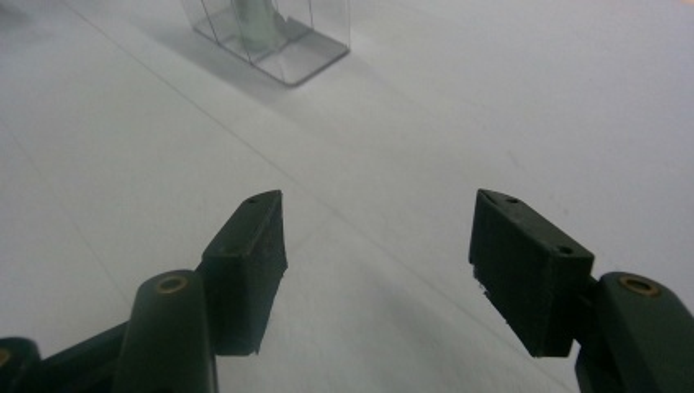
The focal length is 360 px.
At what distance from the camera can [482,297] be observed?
0.478 ft

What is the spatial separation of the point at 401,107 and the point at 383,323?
0.421 feet

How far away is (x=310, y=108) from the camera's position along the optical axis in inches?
8.58

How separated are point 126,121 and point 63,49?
124 millimetres

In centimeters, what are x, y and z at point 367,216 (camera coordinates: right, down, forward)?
(1.0, 1.0, 17.1)

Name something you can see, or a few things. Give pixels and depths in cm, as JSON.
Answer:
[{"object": "rack", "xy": [279, 41], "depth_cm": 20.4}]

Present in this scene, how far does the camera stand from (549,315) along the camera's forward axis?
0.236 ft

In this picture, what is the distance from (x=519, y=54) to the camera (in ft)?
0.78

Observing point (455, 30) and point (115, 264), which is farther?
point (455, 30)

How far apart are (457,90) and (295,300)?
158 mm

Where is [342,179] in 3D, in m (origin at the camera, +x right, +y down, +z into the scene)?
(-0.002, -0.009, 0.185)

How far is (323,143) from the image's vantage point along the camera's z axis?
201 millimetres

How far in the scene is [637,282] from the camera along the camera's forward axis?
0.215ft

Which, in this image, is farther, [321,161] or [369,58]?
[369,58]

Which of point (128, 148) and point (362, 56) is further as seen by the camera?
point (362, 56)

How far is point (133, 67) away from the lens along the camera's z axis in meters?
0.26

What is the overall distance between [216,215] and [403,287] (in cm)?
9.7

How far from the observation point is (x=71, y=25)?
0.998ft
